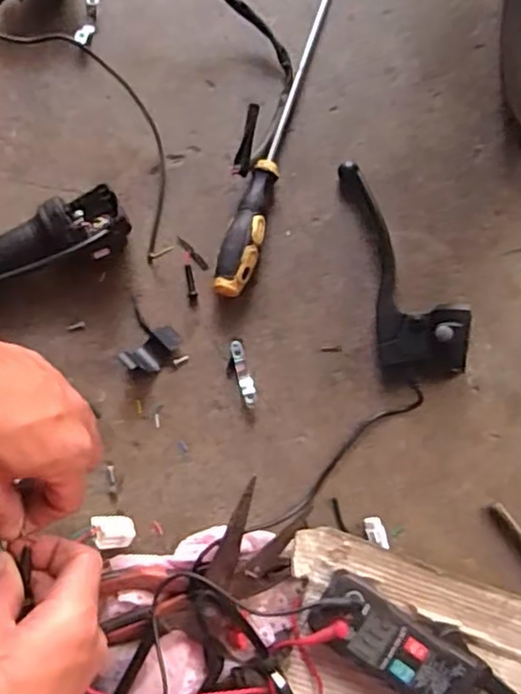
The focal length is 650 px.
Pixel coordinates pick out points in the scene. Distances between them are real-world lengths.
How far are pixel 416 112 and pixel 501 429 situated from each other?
0.27 meters

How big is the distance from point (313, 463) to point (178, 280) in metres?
0.18

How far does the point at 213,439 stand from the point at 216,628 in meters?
0.13

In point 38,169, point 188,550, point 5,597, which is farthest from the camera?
point 38,169

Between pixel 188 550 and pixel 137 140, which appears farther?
pixel 137 140

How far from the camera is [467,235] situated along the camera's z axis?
1.759 feet

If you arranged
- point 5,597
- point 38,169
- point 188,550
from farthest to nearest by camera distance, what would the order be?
point 38,169, point 188,550, point 5,597

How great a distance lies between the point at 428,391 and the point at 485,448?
0.06 m

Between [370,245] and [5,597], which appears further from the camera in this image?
[370,245]

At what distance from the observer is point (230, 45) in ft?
1.81

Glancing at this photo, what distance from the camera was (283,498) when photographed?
488mm

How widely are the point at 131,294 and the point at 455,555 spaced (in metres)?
0.32

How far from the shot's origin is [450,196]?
0.54m

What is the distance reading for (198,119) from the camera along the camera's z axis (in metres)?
0.54

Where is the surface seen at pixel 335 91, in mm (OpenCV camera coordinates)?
(63, -217, 551)

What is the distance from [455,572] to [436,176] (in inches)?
12.33

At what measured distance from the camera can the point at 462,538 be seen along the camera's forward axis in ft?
1.63

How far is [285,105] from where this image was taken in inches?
21.11

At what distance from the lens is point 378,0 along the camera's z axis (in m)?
0.57

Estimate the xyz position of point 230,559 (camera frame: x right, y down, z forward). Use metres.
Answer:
(-0.021, 0.149, 0.458)

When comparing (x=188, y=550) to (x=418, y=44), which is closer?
(x=188, y=550)

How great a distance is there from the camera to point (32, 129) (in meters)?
0.53

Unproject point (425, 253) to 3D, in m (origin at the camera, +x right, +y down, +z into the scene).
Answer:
(0.134, -0.076, 0.531)
